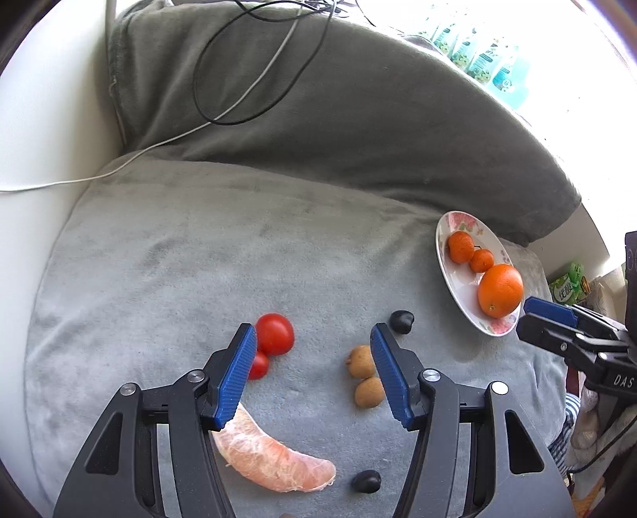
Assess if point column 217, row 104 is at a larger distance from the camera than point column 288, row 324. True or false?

true

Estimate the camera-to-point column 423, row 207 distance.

33.6 cm

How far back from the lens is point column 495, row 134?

22.0 cm

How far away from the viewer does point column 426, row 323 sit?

23.4 cm

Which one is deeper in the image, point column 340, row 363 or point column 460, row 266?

point column 460, row 266

